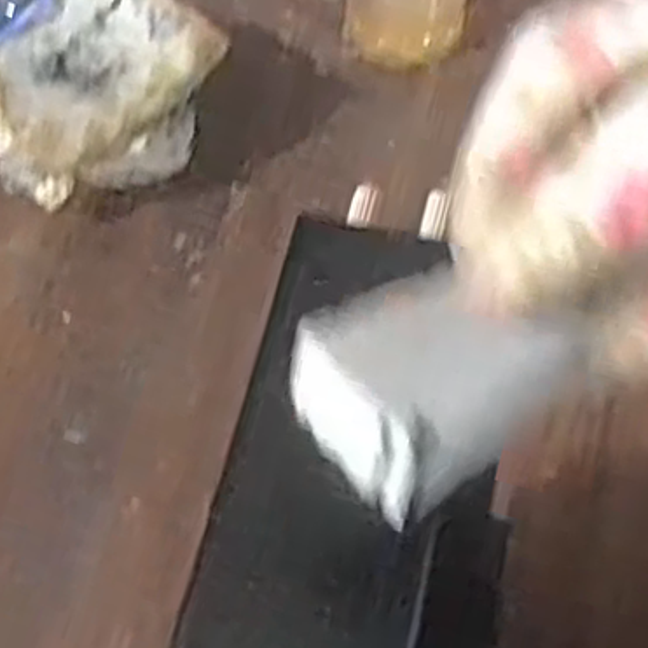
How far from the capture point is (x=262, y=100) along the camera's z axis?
62.0 centimetres

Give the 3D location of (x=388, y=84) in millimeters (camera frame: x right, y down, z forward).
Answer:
(35, -130, 635)

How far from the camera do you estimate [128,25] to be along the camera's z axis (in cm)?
54.5

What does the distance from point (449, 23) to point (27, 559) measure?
353mm

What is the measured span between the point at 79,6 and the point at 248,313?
172 millimetres

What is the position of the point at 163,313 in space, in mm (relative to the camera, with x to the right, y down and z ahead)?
(-78, -5, 557)

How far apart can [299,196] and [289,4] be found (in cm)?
14.3

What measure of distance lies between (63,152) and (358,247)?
0.902 feet

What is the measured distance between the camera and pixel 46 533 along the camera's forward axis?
0.503 m

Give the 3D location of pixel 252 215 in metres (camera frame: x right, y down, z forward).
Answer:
(-0.036, -0.054, 0.577)

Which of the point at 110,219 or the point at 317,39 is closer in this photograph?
the point at 110,219

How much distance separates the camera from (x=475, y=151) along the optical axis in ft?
0.779

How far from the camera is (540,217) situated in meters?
0.210

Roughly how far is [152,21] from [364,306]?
0.366 m

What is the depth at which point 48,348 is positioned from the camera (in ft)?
1.793

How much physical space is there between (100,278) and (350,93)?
0.571 feet

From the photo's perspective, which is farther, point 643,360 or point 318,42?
point 318,42

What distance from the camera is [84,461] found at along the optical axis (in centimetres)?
51.7

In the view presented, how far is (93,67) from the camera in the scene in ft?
1.788

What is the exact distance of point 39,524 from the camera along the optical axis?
0.504 meters

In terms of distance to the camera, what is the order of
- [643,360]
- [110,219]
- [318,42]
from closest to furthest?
[643,360], [110,219], [318,42]

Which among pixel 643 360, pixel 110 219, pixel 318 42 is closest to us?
pixel 643 360
